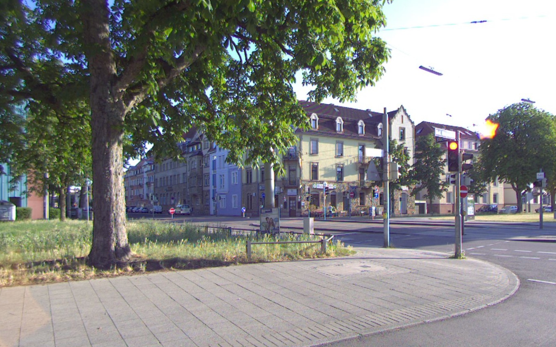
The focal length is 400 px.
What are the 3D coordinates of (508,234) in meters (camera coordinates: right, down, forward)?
(9.45, 2.41, 15.97)

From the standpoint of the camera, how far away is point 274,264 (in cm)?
827

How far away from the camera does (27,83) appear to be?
10.1 meters

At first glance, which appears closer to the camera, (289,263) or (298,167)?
(289,263)

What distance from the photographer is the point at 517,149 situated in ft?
200

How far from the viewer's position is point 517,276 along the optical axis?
25.2 feet

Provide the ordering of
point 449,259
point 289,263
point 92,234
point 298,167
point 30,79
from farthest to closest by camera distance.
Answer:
point 298,167, point 30,79, point 449,259, point 289,263, point 92,234

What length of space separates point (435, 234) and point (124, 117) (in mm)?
13804

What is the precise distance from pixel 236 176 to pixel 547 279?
61.4 meters

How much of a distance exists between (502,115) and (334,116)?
24171mm

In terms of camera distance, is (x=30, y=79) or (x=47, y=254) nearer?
(x=47, y=254)

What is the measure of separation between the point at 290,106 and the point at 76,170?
292 inches

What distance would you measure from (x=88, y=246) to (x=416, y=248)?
9256 mm

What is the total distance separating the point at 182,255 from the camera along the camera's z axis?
8.29 meters

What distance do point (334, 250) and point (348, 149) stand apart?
51.0 m

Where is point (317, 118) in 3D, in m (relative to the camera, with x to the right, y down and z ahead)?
(5.80, -7.73, 58.91)

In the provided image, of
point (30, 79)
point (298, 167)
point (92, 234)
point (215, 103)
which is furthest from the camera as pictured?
point (298, 167)

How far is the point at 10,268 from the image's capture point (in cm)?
693

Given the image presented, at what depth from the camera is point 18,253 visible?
8.45 metres

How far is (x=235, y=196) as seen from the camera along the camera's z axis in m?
67.5

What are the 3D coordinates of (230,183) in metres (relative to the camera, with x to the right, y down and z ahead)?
(-8.07, 1.75, 69.08)

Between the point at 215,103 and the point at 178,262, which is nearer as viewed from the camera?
the point at 178,262

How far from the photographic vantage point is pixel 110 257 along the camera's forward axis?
25.0 feet
